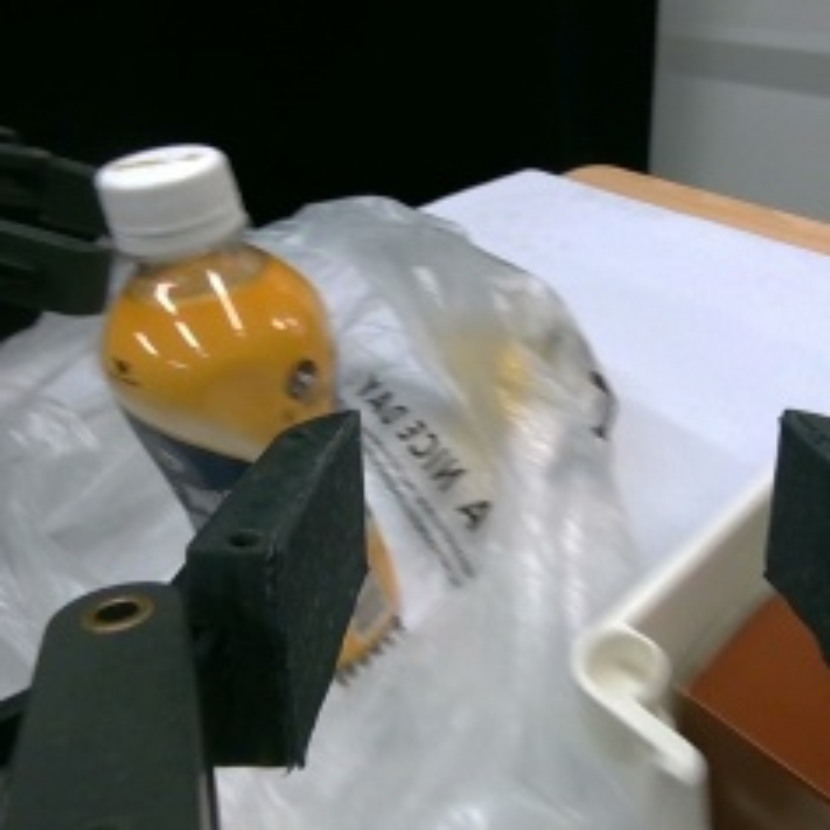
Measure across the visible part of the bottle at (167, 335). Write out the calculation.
Physical size ≈ 4.6 cm
Endpoints: (106, 376), (282, 261)
Apparent size = √((282 − 106)² + (376 − 261)²) = 210 px
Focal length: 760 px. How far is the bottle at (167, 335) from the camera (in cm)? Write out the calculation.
Distance = focal length × physical size / apparent size = 760 × 4.6 / 210 = 16.6 cm
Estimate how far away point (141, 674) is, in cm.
6.1
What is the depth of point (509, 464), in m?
0.215
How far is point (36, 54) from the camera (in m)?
0.975
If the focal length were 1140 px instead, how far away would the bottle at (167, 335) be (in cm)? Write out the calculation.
Distance = focal length × physical size / apparent size = 1140 × 4.6 / 210 = 25.0 cm
